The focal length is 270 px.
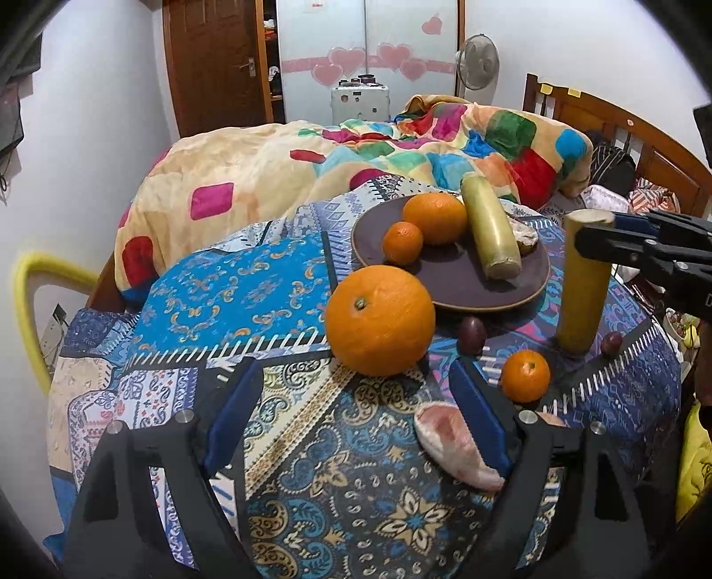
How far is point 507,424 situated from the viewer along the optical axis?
0.216ft

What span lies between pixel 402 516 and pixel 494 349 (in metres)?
0.128

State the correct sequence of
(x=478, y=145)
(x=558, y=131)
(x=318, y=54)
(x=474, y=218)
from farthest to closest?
1. (x=318, y=54)
2. (x=478, y=145)
3. (x=558, y=131)
4. (x=474, y=218)

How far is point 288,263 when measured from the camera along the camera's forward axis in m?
0.254

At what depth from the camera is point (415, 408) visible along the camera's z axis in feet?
0.495

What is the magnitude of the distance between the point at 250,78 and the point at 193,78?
0.547 metres

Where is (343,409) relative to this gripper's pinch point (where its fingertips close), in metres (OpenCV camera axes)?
(-0.008, 0.039, 0.023)

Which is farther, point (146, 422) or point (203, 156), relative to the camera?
point (203, 156)

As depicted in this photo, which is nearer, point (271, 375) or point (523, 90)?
point (271, 375)

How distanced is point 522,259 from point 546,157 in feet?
1.589

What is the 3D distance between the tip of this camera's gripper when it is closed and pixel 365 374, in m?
0.028

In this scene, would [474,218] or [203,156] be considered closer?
[474,218]

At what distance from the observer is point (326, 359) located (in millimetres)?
181

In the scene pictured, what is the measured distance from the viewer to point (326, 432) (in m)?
0.142

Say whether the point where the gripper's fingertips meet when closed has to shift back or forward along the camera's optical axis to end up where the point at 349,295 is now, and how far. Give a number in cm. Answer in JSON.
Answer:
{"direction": "forward", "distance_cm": 2.2}

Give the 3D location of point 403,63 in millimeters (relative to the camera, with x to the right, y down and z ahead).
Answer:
(348, -1664, 1504)

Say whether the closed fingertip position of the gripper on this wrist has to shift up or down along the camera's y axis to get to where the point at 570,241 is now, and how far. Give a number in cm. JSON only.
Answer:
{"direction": "up", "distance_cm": 6.2}

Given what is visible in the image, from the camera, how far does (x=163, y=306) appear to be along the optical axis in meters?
0.223

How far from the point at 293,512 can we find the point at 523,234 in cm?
29.2

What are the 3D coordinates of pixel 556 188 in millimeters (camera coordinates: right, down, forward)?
(494, -244, 512)

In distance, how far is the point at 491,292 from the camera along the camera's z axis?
0.671 ft

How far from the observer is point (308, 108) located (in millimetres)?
1631

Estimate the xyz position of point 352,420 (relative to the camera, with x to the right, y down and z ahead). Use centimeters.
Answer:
(-0.3, 7.8, 14.8)

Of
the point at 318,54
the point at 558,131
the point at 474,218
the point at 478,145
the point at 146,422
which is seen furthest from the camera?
the point at 318,54

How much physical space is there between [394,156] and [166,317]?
550 millimetres

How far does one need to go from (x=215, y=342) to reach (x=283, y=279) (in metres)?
0.083

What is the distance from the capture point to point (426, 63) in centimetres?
151.6
